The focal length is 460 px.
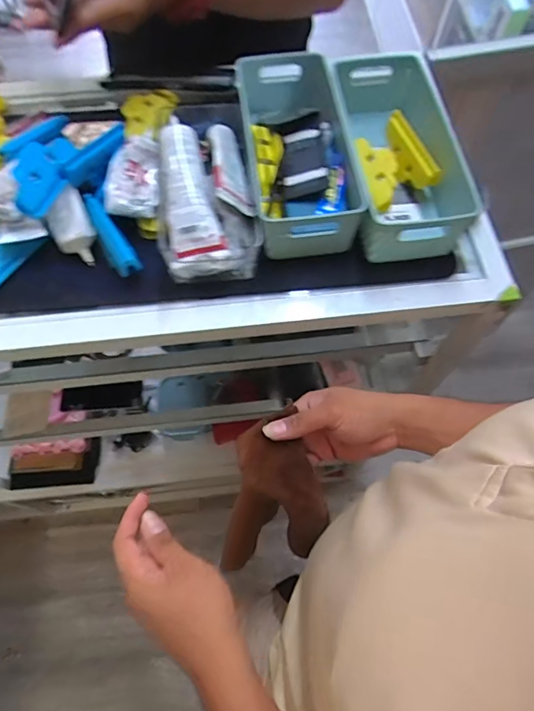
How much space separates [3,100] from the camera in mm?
589

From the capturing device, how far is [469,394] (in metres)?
1.569

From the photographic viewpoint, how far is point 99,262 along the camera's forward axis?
0.487 m

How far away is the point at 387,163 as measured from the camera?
51.6 cm

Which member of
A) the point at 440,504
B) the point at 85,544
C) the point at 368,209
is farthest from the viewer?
the point at 85,544

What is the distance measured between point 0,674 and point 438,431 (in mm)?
1398

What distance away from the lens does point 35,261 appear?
0.486 meters

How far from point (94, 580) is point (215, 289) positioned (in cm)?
119.7

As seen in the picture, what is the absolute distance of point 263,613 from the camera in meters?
0.611

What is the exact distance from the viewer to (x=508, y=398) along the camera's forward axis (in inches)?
61.03

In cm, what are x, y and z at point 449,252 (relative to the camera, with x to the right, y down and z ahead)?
(19.4, -10.9, 49.2)

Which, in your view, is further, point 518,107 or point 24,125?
point 518,107

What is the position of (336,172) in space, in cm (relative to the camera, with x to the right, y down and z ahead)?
(7.3, -19.1, 48.3)

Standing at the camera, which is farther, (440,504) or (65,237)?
(65,237)

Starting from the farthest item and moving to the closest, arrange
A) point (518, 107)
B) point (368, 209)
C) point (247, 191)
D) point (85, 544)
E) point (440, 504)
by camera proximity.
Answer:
point (85, 544) > point (518, 107) > point (247, 191) > point (368, 209) > point (440, 504)

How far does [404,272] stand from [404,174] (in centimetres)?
12.1

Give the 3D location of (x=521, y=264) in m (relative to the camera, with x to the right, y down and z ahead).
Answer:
(0.901, -0.322, 1.637)

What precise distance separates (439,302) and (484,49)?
0.440m

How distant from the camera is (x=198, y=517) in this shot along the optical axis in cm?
140.6

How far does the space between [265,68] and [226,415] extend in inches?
23.13

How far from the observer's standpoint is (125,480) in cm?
113.9

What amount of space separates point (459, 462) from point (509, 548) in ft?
0.277
